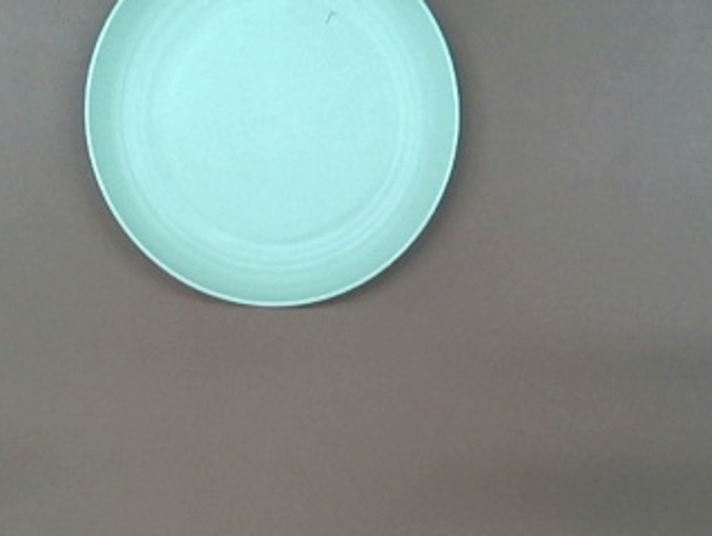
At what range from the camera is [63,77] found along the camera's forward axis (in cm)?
55.1

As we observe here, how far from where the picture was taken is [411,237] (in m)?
0.550

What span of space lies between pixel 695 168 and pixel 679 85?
5.3cm

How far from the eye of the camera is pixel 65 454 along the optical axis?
58.2 cm

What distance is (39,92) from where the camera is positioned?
21.71 inches

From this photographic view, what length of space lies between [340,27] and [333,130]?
61 millimetres

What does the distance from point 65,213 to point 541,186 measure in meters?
0.308

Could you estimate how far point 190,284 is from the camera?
1.793 feet

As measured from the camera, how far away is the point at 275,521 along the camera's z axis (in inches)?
23.29

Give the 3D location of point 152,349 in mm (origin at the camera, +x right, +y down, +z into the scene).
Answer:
(-137, 55, 574)

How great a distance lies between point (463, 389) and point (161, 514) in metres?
0.228

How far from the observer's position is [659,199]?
0.570 metres

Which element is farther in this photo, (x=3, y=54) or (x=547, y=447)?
(x=547, y=447)

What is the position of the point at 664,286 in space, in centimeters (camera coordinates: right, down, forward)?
(20.1, 1.3, 57.7)

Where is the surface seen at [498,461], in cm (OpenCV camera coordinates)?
(9.8, 13.3, 58.9)

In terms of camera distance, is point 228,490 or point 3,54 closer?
point 3,54

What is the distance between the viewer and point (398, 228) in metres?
0.553

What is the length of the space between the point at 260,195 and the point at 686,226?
27.6 cm

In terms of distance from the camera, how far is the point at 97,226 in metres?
0.563

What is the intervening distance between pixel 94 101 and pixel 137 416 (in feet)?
0.683
